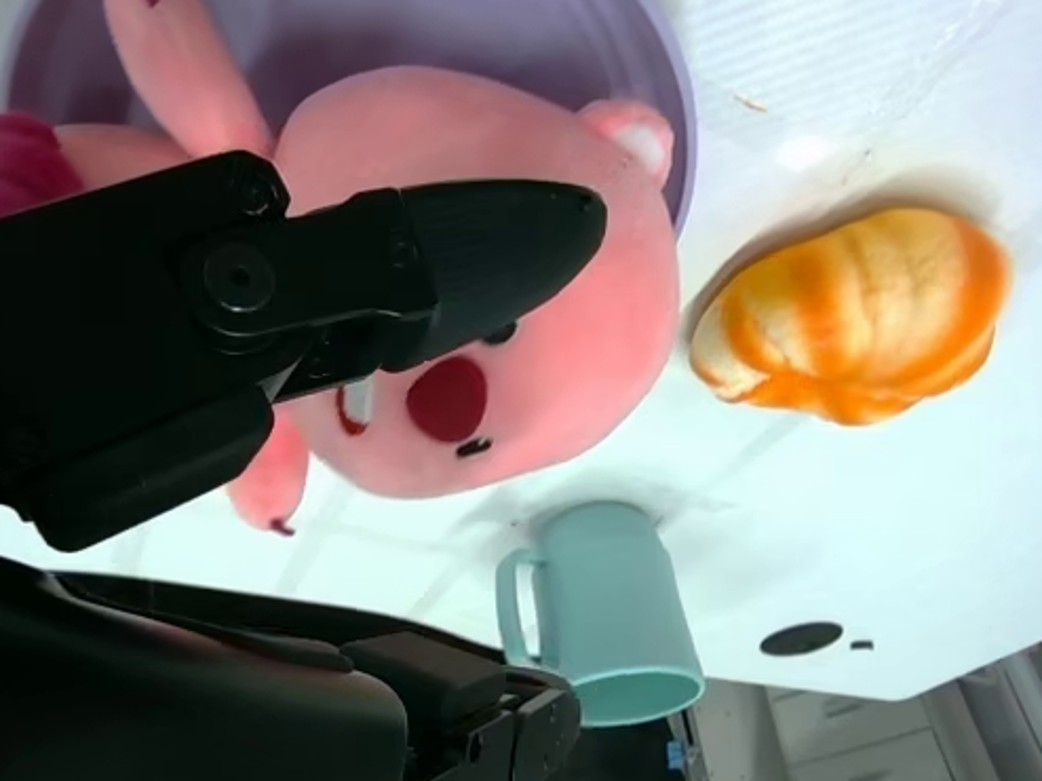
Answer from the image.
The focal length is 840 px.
If a level laser beam moves upward across the image from its bottom, which of the pumpkin or the mug does it cross first?
=> the mug
The arm nudges the doll directly toward the pumpkin. In which image direction does the doll move, left or right?
=> right
With zero at the image's left edge, would a horizontal ruler reading at the doll exceed one at the pumpkin?
=> no
Working up from the photo's lower edge, would the doll be met later than the mug?
=> yes
